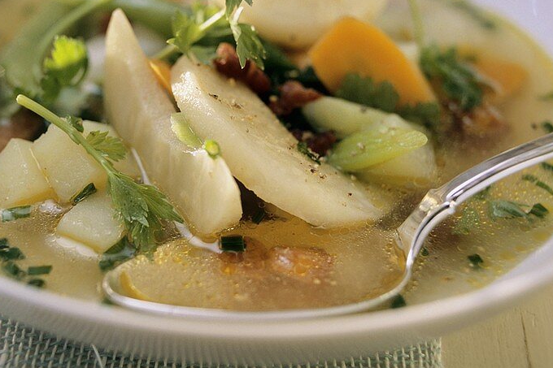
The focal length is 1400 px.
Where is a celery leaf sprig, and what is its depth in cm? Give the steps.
Pixel: (122, 188)
Edge pixels: (23, 95), (163, 232)
Size in pixels = √((163 - 23)² + (232 - 95)²) = 196 px
Physical size ≈ 5.1 cm
Depth = focal length × physical size / size in pixels = 1400 × 5.1 / 196 = 36.4 cm
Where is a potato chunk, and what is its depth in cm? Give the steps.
Pixel: (75, 162)
Edge pixels: (35, 157), (139, 171)
Size in pixels = √((139 - 35)² + (171 - 157)²) = 105 px
Physical size ≈ 2.9 cm
Depth = focal length × physical size / size in pixels = 1400 × 2.9 / 105 = 38.7 cm
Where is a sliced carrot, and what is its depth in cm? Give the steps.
Pixel: (367, 60)
Edge pixels: (319, 40), (433, 93)
Size in pixels = √((433 - 319)² + (93 - 40)²) = 126 px
Physical size ≈ 3.7 cm
Depth = focal length × physical size / size in pixels = 1400 × 3.7 / 126 = 41.1 cm
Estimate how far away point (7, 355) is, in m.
0.351
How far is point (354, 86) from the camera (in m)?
0.410
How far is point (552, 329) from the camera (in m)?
0.367
